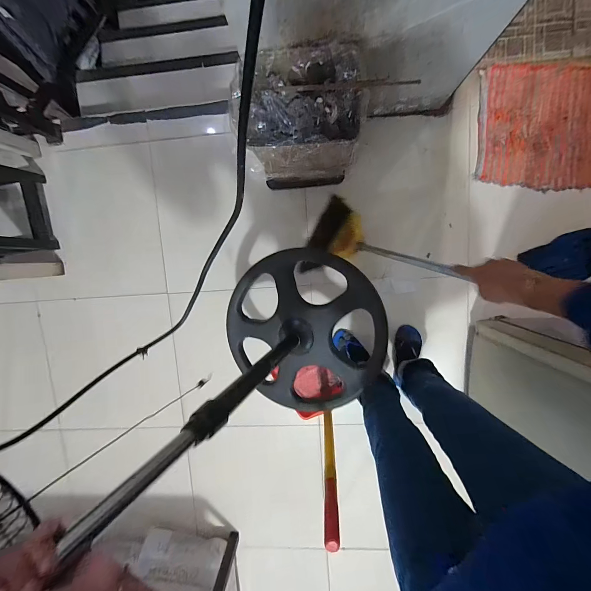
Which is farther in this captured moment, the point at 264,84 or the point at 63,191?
the point at 63,191

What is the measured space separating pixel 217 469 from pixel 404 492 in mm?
1150

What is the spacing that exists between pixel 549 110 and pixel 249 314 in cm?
132.7

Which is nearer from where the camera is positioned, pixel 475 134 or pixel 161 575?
pixel 475 134

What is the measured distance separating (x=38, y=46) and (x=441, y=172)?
1.546 meters

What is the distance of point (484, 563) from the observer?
0.895 ft

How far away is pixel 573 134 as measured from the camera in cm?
101.4

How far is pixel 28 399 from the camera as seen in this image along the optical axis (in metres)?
1.266

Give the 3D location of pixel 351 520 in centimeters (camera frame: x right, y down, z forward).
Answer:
(27.1, 109.6, 138.3)

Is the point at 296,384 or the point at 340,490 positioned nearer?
the point at 296,384

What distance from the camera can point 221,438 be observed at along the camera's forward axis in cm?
146.1

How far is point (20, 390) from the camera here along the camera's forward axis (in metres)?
1.276

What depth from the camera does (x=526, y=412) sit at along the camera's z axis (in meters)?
0.741

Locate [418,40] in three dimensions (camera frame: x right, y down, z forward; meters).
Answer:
(0.294, -0.611, 0.682)

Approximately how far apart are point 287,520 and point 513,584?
146.9cm

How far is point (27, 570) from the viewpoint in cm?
20.6

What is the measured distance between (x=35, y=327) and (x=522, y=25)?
7.617 feet

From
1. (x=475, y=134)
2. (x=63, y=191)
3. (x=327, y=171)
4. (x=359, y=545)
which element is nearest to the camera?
(x=327, y=171)

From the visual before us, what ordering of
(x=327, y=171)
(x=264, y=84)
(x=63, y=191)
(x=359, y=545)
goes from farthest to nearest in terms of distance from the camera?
(x=359, y=545)
(x=63, y=191)
(x=327, y=171)
(x=264, y=84)

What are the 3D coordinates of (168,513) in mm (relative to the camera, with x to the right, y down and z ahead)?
(-571, 984, 1279)

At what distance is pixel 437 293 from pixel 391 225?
340 mm

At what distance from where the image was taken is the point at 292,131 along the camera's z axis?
71.1 cm

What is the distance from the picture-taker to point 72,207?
121.3 cm
